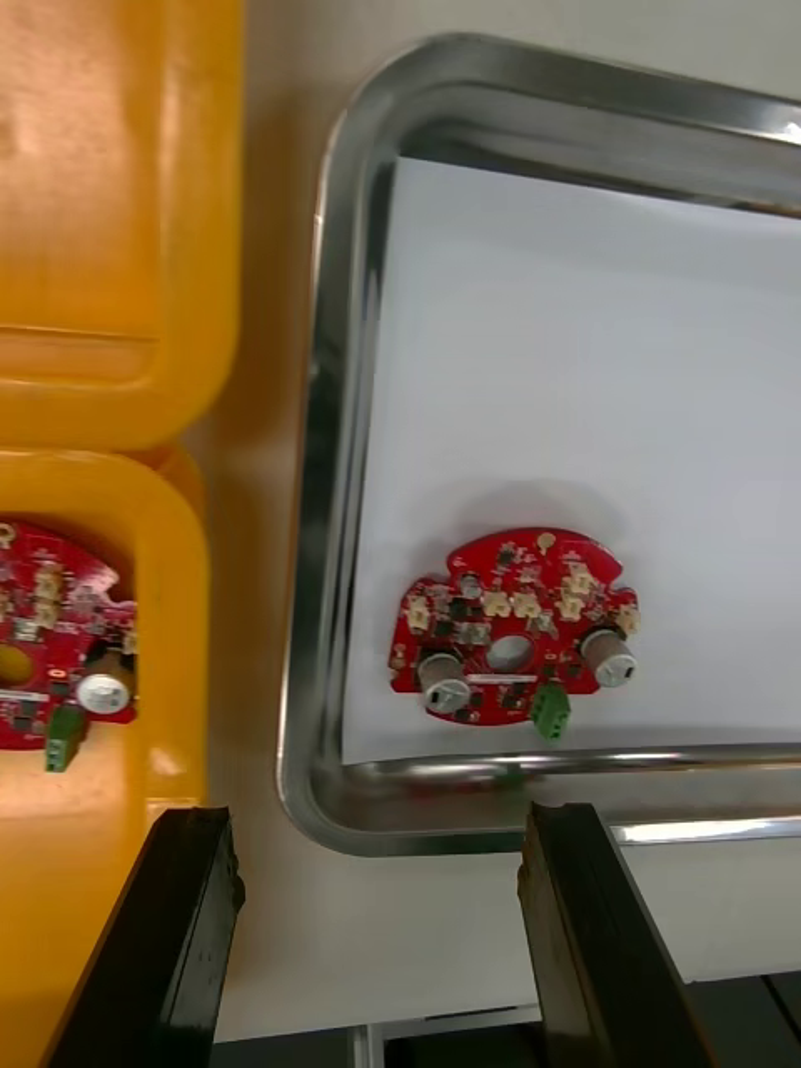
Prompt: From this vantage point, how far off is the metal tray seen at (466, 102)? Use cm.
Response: 17.2

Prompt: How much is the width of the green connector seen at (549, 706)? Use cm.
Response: 1.4

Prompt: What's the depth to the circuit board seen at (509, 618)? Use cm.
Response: 23.5

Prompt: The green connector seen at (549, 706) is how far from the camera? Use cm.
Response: 25.1

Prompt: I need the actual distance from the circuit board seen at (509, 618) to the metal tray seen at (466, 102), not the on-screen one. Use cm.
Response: 16.1

